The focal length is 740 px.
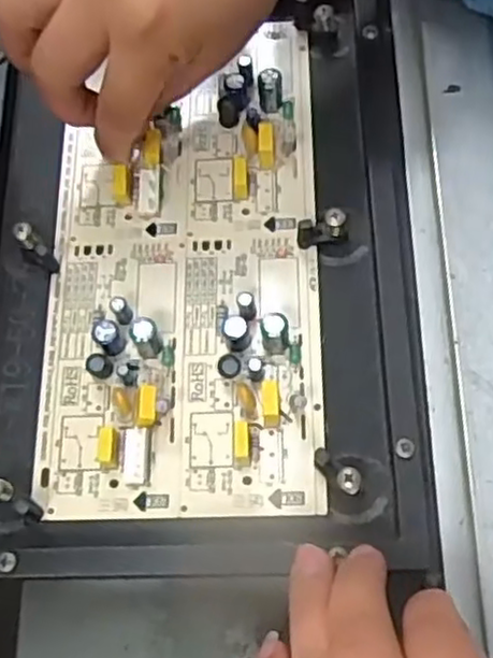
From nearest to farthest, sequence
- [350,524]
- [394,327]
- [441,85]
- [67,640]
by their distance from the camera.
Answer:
[350,524] < [394,327] < [441,85] < [67,640]

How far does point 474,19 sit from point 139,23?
0.153 meters

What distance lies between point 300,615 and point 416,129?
0.640 ft

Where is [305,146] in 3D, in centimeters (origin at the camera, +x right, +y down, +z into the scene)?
(2.4, -7.5, 31.0)

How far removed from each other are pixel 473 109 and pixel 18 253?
0.191m

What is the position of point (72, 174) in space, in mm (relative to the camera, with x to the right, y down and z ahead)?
(-73, -64, 313)

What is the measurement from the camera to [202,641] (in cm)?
34.0

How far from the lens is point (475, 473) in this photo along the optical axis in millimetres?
243

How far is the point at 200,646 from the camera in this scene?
33.9 cm

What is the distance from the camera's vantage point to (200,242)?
0.974ft

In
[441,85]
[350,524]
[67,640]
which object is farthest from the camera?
[67,640]

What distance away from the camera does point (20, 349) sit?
28.4 cm

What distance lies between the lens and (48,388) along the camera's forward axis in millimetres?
277

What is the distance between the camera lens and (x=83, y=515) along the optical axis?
0.846 feet

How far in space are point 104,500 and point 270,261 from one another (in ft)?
0.361

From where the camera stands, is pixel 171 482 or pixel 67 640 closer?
pixel 171 482

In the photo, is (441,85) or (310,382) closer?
(310,382)

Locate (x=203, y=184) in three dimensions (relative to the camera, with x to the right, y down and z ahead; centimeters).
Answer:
(-1.8, -5.9, 30.7)

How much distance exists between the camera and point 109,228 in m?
0.303

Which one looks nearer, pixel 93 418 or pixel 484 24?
pixel 93 418

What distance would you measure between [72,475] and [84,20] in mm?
153

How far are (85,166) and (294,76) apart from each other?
0.321 feet

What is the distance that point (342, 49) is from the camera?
1.080ft
